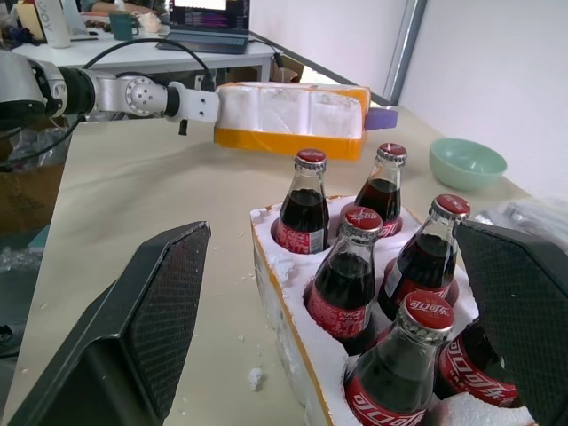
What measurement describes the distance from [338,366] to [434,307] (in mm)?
88

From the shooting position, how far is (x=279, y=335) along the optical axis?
0.322m

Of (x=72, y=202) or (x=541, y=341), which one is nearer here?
(x=541, y=341)

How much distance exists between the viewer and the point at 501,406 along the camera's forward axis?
0.751 feet

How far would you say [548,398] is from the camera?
65mm

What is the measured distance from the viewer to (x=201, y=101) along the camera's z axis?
555 millimetres

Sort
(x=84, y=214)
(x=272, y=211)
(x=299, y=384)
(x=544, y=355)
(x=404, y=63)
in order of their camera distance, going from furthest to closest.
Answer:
(x=404, y=63)
(x=84, y=214)
(x=272, y=211)
(x=299, y=384)
(x=544, y=355)

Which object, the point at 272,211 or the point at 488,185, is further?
the point at 488,185

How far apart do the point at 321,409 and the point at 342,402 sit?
2.0 cm

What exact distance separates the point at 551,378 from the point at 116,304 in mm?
80

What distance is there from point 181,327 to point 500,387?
0.233 metres

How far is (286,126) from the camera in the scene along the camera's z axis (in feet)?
1.889

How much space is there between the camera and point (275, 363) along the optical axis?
0.327 metres

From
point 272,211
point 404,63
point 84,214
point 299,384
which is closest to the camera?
point 299,384

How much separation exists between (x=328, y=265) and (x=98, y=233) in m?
0.336

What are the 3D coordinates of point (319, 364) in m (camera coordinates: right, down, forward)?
(0.025, 0.103, 0.235)

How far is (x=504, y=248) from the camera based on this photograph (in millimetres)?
79

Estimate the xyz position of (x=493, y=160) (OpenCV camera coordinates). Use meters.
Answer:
(0.394, -0.096, 0.649)

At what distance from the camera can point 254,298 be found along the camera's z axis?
0.386 metres

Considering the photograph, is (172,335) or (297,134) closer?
(172,335)

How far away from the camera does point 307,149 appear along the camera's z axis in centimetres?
31.4

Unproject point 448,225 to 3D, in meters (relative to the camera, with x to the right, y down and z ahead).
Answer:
(0.125, 0.010, 0.261)

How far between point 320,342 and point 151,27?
1702 millimetres
